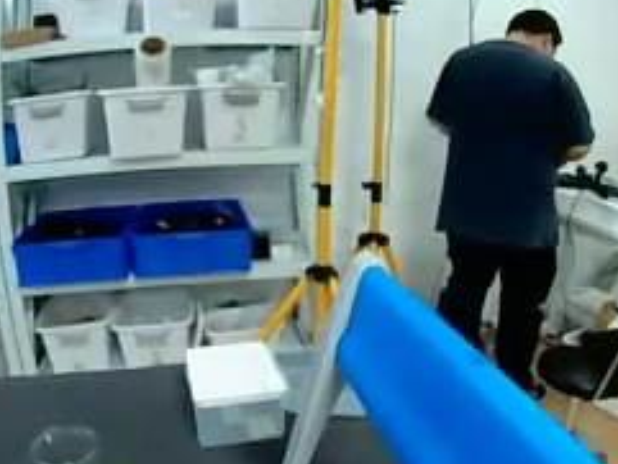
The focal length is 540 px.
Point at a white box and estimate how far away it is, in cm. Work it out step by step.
Position in the image: (234, 380)
Edge pixels: (193, 399), (286, 386)
Size in the image = √((286 - 193)² + (399 - 386)²) = 94 px
Actual size ≈ 10.5 cm
Depth = focal length × actual size / size in the image = 540 × 10.5 / 94 = 60.3 cm
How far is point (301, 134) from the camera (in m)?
2.194
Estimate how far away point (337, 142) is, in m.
2.307
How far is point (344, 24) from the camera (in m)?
2.118
